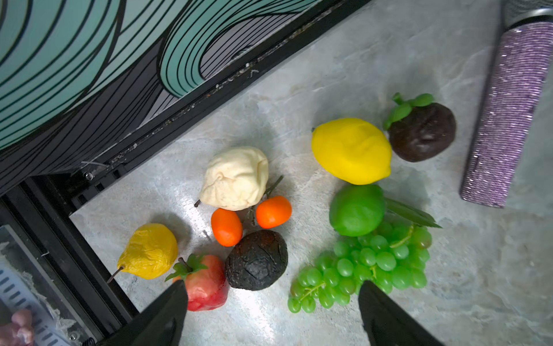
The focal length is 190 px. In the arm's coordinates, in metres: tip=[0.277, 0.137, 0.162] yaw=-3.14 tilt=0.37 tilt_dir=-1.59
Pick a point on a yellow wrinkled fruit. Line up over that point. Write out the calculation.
Yellow wrinkled fruit: at (150, 251)
Where the gripper would land: (269, 215)
Offset right in the image ≈ -0.128 m
Offset up in the image ≈ -0.034 m
Image right, in the arm's axes = (cos(yaw), sin(yaw)) = (cos(-3.14), sin(-3.14)) = (-1.000, -0.002)
Image up, in the arm's axes = (-sin(yaw), cos(yaw)) = (0.002, -1.000)
Move = offset right × image right + offset up × image up = -0.128 × (-1.000, -0.002) + (-0.034) × (0.002, -1.000) = (0.128, 0.034) m
Target = tip + move = (0.277, 0.137) + (0.128, 0.034) = (0.405, 0.171) m
Distance to move = √(0.128² + 0.034²) = 0.132 m
Already lined up (within 0.02 m)? 0.132 ≥ 0.02, so no
